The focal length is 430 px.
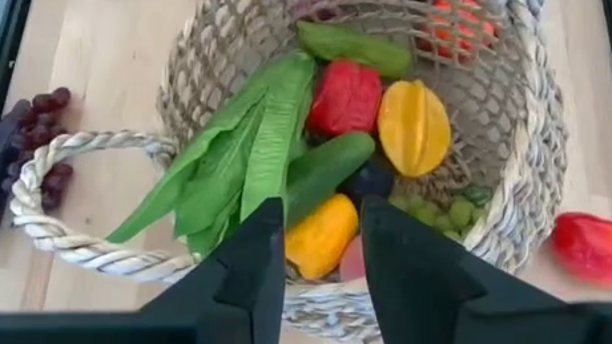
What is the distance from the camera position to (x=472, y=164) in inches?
17.88

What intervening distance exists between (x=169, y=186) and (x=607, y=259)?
37.6 centimetres

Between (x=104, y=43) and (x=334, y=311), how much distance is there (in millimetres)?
422

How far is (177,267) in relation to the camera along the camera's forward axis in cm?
17.5

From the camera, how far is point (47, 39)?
18.88 inches

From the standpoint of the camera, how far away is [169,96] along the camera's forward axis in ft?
0.909

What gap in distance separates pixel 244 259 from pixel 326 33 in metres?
0.372

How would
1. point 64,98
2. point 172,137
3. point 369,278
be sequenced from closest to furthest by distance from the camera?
point 369,278, point 172,137, point 64,98

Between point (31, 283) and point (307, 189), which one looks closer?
point (307, 189)

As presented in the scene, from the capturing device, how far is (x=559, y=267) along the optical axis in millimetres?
449

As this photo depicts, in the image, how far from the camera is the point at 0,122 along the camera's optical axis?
0.430m

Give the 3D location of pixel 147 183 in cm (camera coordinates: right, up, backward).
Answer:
(-17.2, -1.3, -45.0)

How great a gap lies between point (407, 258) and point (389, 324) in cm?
1.9

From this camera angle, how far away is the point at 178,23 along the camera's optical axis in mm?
493

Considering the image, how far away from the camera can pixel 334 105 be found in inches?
14.96

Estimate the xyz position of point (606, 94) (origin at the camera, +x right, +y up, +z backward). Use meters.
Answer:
(0.340, 0.089, -0.499)

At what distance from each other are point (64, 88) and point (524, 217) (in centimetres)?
46.3

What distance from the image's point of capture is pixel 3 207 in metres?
0.431

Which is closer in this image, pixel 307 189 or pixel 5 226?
pixel 307 189

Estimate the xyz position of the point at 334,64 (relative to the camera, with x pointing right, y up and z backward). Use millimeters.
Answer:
(26, 102, -397)

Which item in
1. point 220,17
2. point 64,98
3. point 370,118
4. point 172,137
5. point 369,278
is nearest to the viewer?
point 369,278

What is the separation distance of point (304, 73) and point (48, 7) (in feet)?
1.168

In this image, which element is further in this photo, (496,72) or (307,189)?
(496,72)
